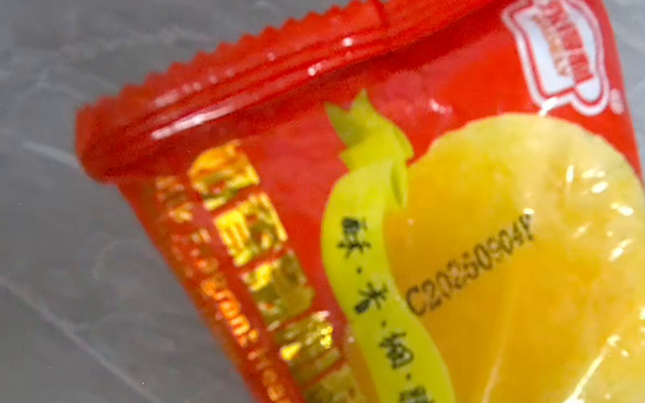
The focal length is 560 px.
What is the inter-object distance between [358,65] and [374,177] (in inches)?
0.63

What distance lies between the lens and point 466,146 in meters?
0.086

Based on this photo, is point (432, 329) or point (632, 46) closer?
point (432, 329)

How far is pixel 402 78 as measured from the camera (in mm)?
88

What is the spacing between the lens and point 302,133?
0.280 ft

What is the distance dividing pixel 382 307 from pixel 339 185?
0.059 feet

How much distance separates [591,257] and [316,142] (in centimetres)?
4.7

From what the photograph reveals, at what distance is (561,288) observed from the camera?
0.083 meters

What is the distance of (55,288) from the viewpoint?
0.396ft

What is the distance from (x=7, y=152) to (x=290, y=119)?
0.216ft

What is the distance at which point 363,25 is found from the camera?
0.285 feet

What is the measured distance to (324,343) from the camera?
0.081 m

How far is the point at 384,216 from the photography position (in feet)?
0.276

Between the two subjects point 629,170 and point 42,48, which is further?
point 42,48

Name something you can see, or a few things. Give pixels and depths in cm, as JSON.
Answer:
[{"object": "yellow circle", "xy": [415, 265], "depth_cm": 8.3}]

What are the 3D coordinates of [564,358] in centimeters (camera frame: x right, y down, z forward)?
(3.9, 2.3, 8.2)

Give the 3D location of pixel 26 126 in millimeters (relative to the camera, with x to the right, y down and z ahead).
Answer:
(-55, -12, 121)
